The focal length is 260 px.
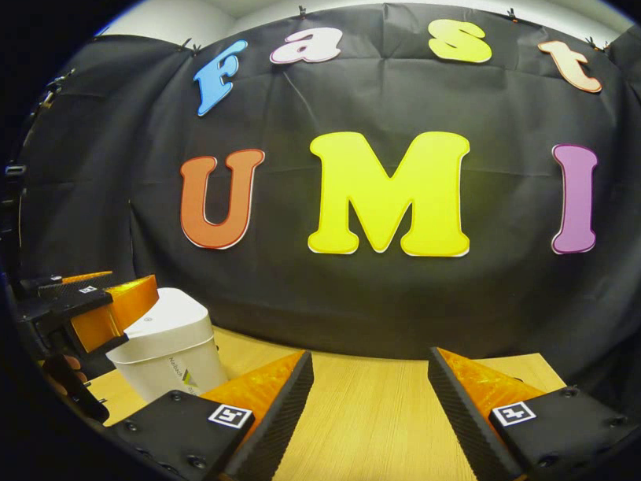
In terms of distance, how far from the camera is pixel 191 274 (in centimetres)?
90.0

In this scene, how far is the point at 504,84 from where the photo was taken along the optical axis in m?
0.459

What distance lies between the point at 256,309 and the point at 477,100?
0.987 m

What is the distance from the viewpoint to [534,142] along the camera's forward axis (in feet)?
1.466

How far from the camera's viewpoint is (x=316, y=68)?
68.4 cm

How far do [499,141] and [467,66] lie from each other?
12.58 inches

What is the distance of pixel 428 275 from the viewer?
1.941 ft

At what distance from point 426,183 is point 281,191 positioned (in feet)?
1.353

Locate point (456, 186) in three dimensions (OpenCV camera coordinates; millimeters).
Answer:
(329, -153, 548)

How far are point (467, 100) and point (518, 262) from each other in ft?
1.723

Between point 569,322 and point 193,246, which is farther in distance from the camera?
point 193,246

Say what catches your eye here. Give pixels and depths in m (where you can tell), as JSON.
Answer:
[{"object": "black cloth wall", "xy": [417, 305], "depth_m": 0.614}, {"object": "wooden table", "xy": [370, 423]}]

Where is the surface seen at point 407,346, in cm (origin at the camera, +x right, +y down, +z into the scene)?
(23.6, 35.1, 64.5)

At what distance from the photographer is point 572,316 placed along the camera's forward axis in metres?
0.444

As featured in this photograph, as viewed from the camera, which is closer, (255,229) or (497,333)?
(497,333)

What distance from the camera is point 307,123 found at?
0.702 meters

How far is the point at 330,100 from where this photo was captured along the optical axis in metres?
0.672
